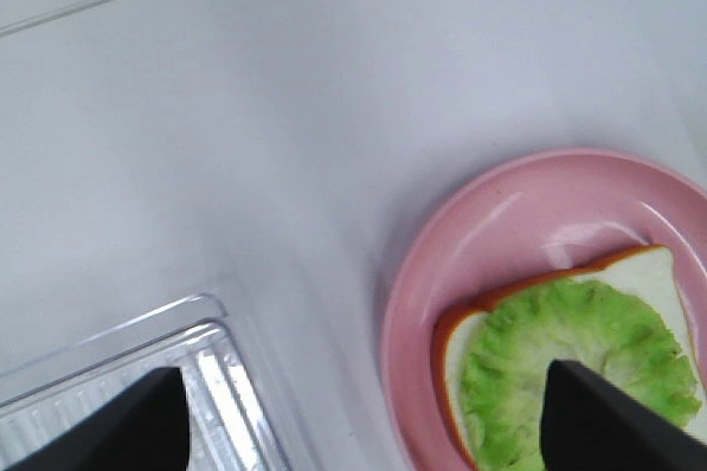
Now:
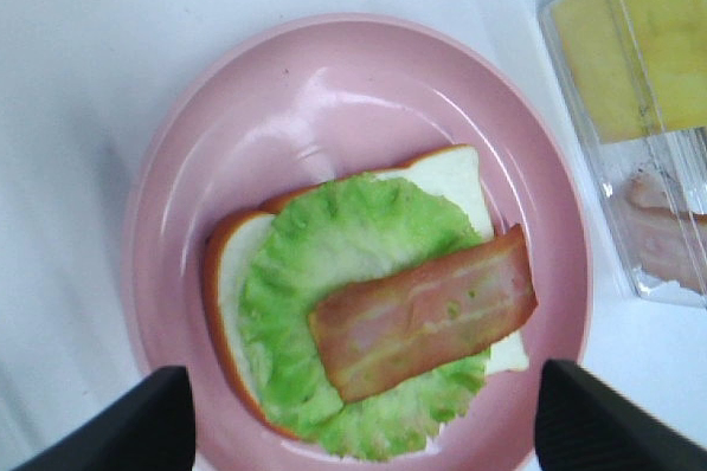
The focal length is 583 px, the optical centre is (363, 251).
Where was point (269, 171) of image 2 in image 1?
[483, 271]
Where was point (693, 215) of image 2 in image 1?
out of view
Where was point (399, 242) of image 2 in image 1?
[594, 335]
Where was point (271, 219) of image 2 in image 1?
[485, 316]
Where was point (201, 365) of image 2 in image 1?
[431, 422]
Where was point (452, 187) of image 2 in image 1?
[646, 285]
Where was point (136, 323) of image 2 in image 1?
[388, 392]
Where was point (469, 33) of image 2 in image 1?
[668, 135]
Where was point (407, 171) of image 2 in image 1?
[603, 272]
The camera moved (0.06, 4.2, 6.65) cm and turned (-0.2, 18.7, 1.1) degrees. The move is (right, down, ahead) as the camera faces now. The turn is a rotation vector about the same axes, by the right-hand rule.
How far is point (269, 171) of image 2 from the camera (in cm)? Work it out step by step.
Match in image 1: (483, 271)
Lens distortion: small
Without the rotation = (483, 271) rotated by (0.2, -18.7, -1.1) degrees = (291, 268)
Shift in y = 268 − 171 = 97 px
Pixels from centre = 268 − 251 = 17 px
Depth = (focal length × move down − pixels from centre × move ahead) / shift = (583 × 4.2 − 17 × 6.65) / 97 = (2448.6 − 113.05) / 97 = 2335.55 / 97 = 24.1 cm
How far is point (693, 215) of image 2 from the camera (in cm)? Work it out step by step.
Match in image 1: out of view, so can't triangulate
Estimated depth ≈ 28.5 cm
